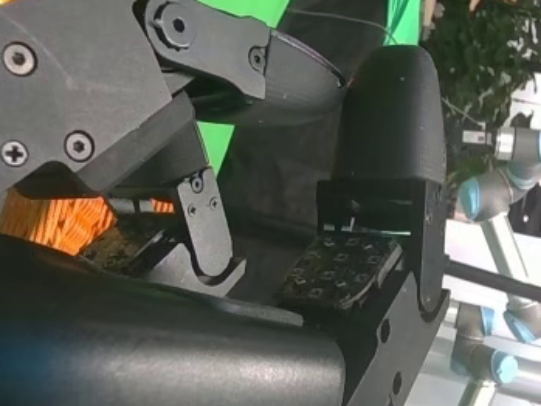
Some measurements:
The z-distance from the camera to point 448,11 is 388 cm.
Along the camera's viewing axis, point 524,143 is 121 cm out.
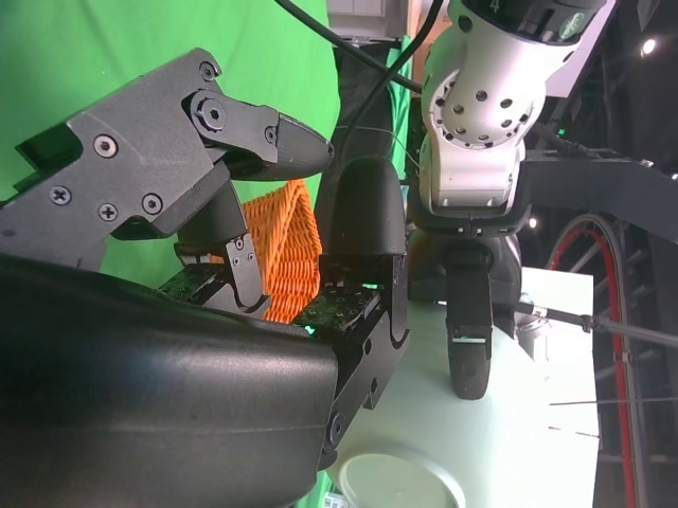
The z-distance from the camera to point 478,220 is 26 cm.
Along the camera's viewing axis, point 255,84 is 45 cm out.
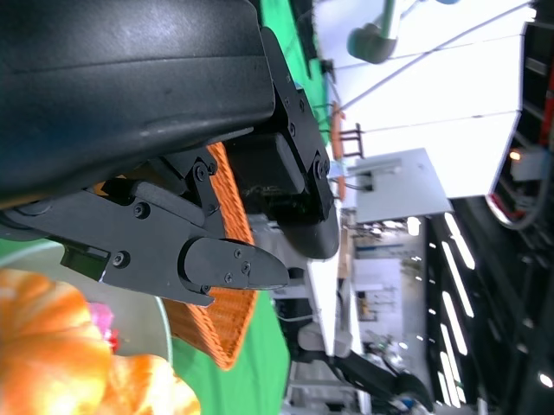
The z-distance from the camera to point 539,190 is 362 cm.
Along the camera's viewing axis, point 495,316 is 471 cm out.
